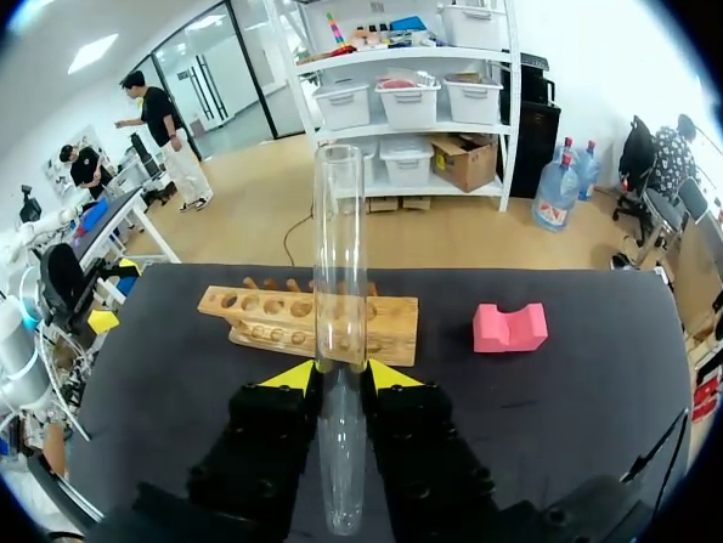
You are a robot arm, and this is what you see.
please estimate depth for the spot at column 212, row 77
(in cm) I'd estimate 243.7 centimetres.
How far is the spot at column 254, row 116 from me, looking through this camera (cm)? Looks like 299.7 centimetres.
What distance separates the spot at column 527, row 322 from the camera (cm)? That's 23.1 centimetres.
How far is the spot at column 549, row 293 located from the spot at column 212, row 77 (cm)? My estimate is 430.8 centimetres.
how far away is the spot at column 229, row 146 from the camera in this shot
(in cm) Close to 344.6 centimetres.
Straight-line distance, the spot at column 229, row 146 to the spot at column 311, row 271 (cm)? The distance is about 424.2 centimetres.
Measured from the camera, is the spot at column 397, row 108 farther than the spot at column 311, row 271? yes
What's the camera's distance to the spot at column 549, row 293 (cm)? The camera is 28.1 centimetres from the spot at column 549, row 293.
